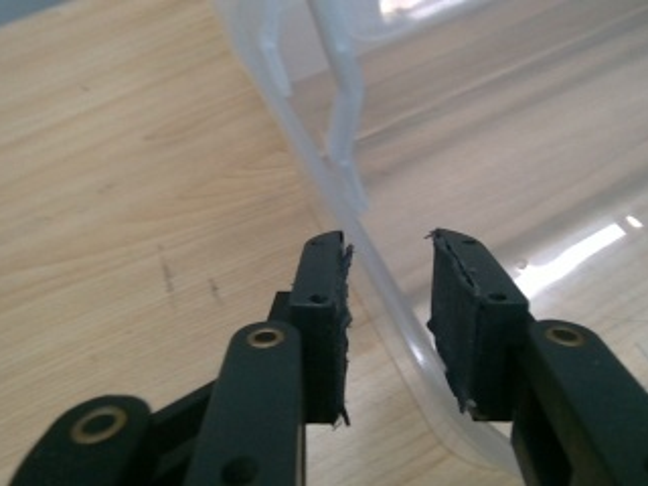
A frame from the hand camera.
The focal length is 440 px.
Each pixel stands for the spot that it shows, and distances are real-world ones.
[request] How far is pixel (116,347) located from pixel (23,359)?
[reply] 1.8 inches
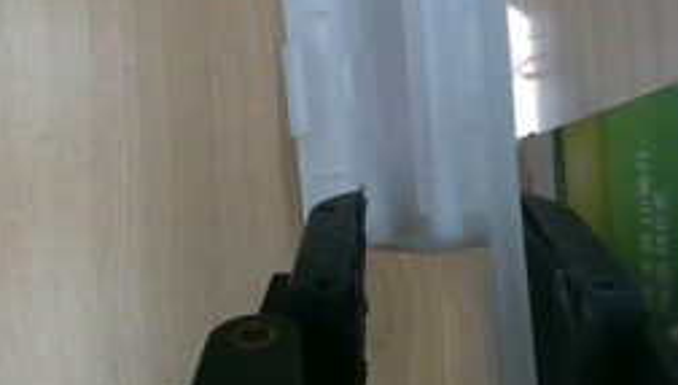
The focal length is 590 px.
[request] How far is pixel (195,275) located from pixel (520,6)?
[reply] 5.0 inches
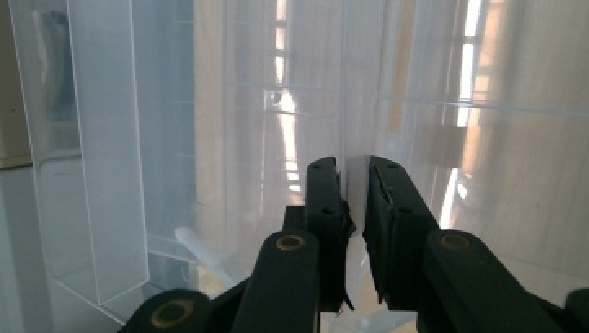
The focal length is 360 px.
[request] How far is pixel (444,93) located from pixel (459,201)?
[reply] 3.2 inches
